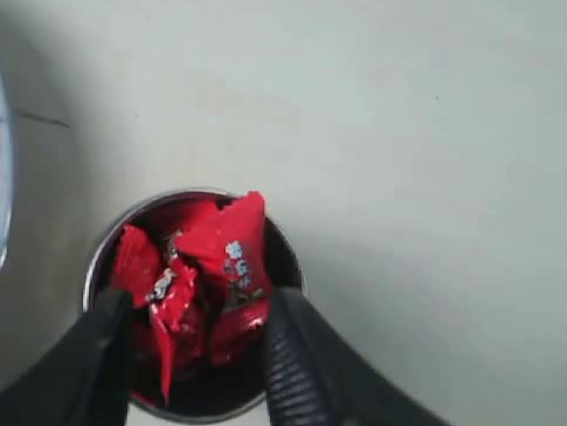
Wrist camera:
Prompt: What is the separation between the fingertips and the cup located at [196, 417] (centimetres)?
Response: 5.8 centimetres

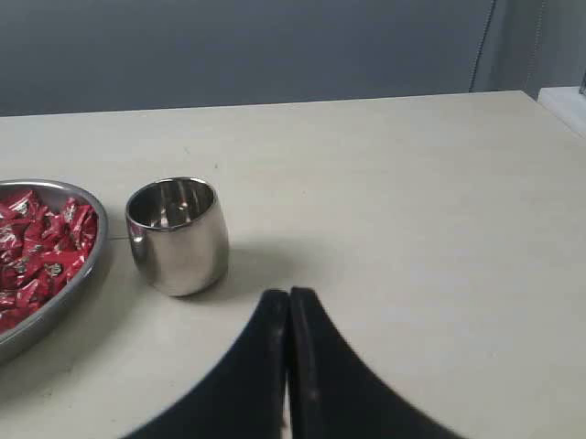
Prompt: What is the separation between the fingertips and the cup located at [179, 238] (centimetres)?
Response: 21.1 centimetres

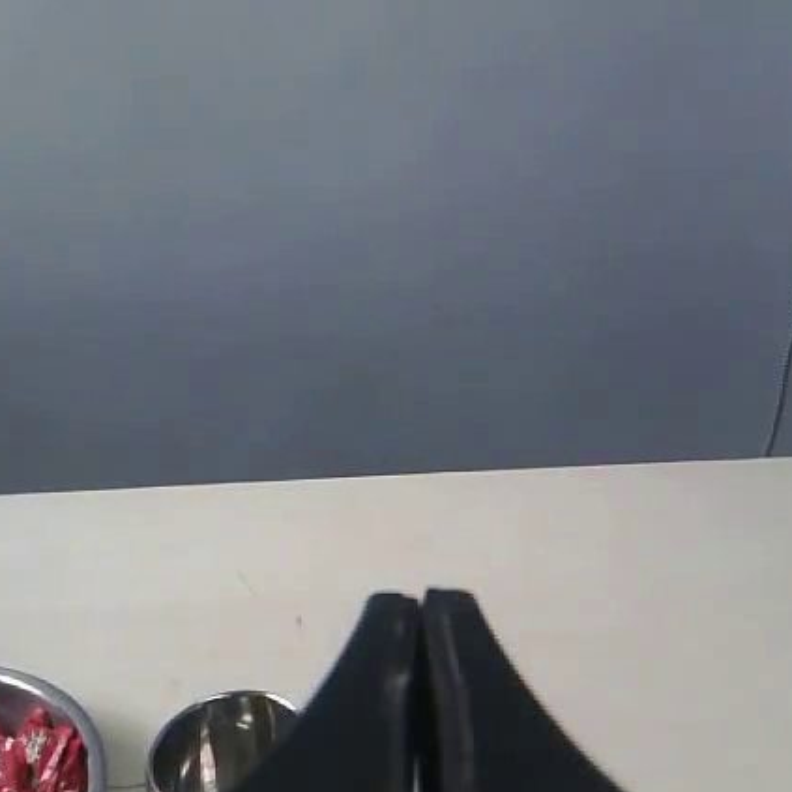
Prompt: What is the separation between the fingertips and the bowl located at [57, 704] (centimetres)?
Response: 41.0 centimetres

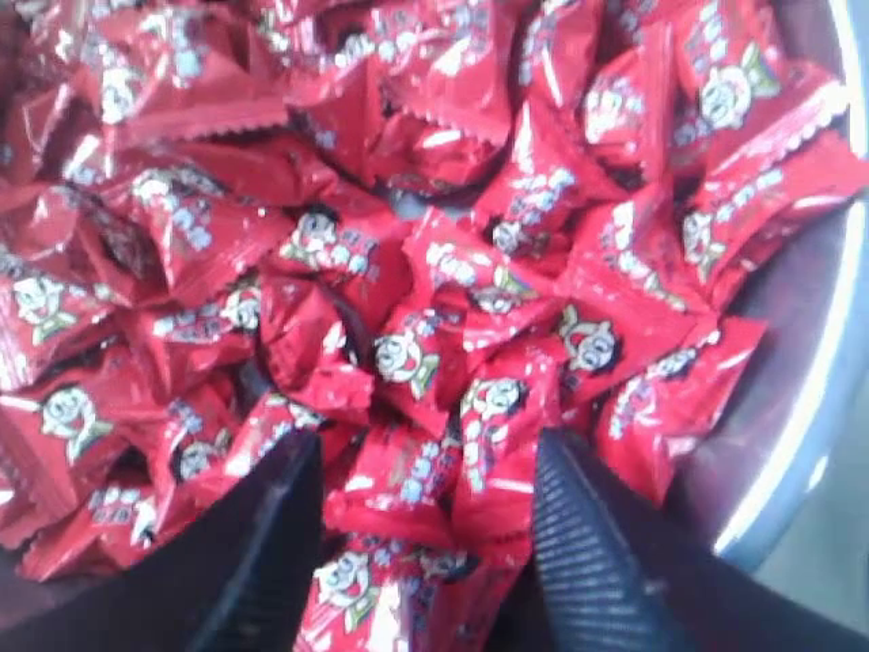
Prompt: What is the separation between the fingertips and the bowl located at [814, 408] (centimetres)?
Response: 7.0 centimetres

